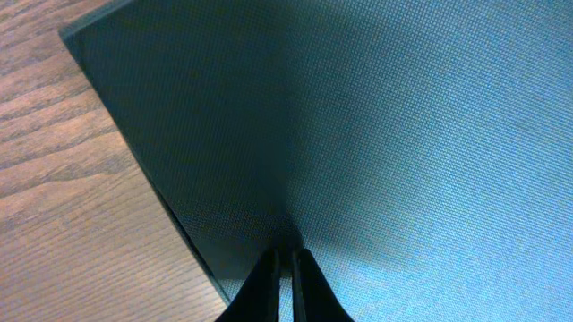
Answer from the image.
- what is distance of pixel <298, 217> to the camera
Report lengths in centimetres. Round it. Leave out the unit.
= 9
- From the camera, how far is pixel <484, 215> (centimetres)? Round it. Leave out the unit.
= 10
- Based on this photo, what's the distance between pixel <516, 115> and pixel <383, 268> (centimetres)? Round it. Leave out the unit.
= 6
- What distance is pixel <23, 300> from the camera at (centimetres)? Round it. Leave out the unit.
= 18
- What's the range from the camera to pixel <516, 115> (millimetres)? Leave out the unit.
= 88
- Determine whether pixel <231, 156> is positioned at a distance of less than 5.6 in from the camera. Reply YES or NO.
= YES
